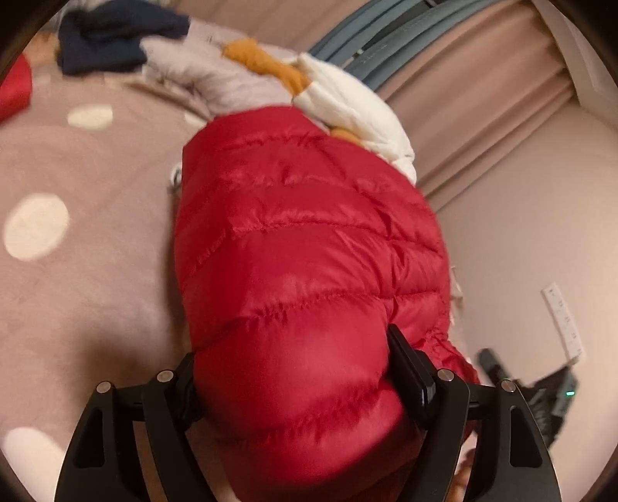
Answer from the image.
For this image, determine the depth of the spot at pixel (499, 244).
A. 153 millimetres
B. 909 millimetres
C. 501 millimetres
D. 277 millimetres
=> B. 909 millimetres
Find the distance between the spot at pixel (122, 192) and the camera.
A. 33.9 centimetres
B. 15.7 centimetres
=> B. 15.7 centimetres
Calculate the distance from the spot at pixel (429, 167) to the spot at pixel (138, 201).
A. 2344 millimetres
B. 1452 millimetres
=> B. 1452 millimetres
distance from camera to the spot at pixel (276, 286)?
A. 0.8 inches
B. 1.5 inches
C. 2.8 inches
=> C. 2.8 inches
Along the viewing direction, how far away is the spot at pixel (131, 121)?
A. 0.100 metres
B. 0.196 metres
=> B. 0.196 metres
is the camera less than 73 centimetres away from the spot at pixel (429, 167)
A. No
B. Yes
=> A. No
